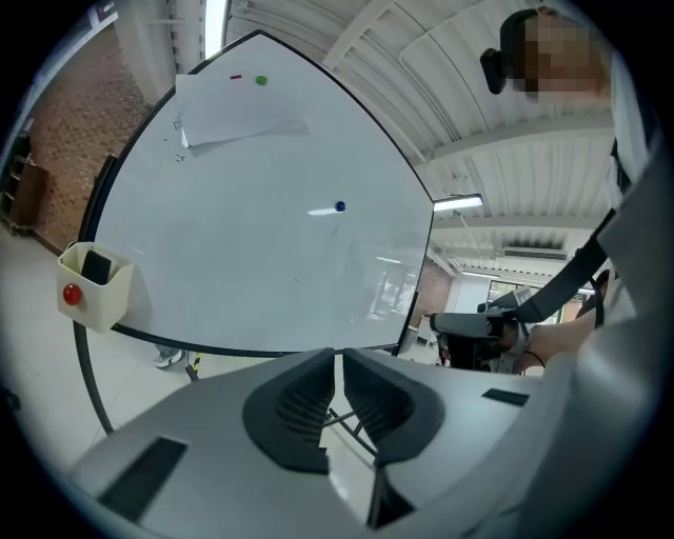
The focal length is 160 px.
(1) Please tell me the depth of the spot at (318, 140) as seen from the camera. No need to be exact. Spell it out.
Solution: thirty-nine centimetres
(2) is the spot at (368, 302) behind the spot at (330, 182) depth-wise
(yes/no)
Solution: yes
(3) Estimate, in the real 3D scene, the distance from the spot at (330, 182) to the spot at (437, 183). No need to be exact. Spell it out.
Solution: two hundred eighty centimetres
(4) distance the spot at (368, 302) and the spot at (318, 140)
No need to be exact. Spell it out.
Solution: sixty centimetres
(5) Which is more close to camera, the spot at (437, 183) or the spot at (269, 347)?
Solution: the spot at (269, 347)
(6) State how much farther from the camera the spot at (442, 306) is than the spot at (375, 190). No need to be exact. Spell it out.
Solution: five hundred thirty-one centimetres
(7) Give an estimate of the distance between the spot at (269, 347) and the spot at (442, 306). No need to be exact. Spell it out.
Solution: seven hundred thirty-one centimetres
